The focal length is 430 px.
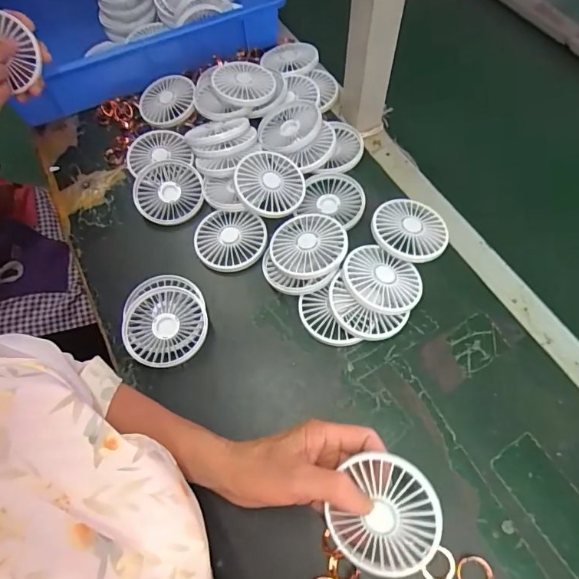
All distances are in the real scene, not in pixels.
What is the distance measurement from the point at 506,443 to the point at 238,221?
1.226ft

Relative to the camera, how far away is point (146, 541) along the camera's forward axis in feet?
0.849

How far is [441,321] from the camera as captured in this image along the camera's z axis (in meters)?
0.463

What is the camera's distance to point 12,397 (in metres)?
0.229

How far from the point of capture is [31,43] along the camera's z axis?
507mm

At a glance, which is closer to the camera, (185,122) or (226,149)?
(226,149)

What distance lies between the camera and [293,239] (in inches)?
19.35

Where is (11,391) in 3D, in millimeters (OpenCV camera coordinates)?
(-147, 54, 229)

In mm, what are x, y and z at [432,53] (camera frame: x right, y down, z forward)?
(291, -480, 869)

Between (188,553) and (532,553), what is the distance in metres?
0.292

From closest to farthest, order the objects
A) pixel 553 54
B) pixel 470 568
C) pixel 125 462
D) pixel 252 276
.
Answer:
1. pixel 125 462
2. pixel 470 568
3. pixel 252 276
4. pixel 553 54

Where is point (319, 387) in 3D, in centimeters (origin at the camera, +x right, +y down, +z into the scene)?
(3.1, 10.2, 44.8)

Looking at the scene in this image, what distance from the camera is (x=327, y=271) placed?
0.469m

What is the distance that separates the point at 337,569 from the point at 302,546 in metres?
0.034

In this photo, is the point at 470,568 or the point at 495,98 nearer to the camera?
the point at 470,568

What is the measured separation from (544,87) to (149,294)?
30.37 inches

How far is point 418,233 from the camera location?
49.0 centimetres

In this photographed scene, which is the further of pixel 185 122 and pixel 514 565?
pixel 185 122

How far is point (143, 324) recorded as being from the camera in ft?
1.536

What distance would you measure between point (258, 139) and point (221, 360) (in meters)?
0.292

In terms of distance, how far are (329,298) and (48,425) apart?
292 millimetres

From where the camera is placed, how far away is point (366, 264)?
18.53 inches

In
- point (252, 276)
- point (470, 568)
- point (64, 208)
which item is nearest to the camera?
point (470, 568)
